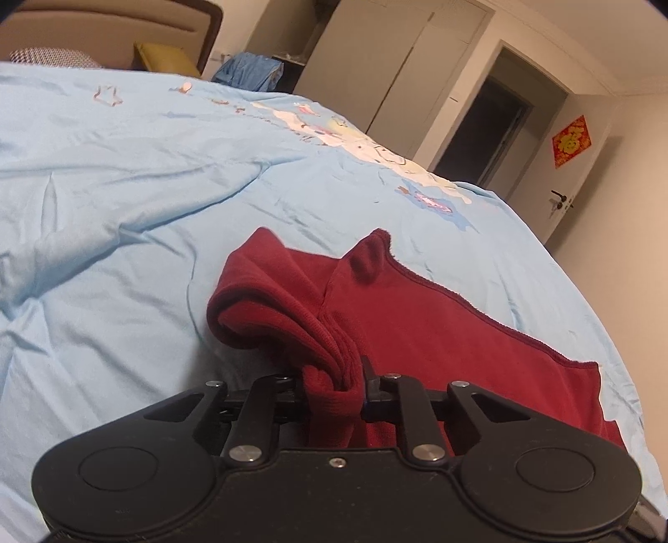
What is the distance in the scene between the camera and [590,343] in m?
0.517

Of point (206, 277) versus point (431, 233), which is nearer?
point (206, 277)

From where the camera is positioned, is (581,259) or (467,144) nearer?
(581,259)

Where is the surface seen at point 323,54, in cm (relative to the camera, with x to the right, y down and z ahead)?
(-14.3, -223.5, 237.5)

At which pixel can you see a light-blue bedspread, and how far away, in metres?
(125,176), 0.251 metres

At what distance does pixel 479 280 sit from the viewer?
48.2 centimetres

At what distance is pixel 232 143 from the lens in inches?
19.00

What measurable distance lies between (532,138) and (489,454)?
4574 millimetres

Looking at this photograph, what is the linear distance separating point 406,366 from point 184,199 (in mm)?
247

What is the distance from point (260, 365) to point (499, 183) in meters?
4.441

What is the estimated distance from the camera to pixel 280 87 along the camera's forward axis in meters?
2.676

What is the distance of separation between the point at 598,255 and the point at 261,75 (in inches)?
118.32

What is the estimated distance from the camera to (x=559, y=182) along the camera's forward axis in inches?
76.59

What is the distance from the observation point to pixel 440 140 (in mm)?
2593

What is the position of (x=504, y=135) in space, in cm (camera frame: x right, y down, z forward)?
(238.4, -219.4, 363.7)

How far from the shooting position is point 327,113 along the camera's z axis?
1471 millimetres

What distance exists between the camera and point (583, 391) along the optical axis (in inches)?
11.99

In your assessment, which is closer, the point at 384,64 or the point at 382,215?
the point at 382,215
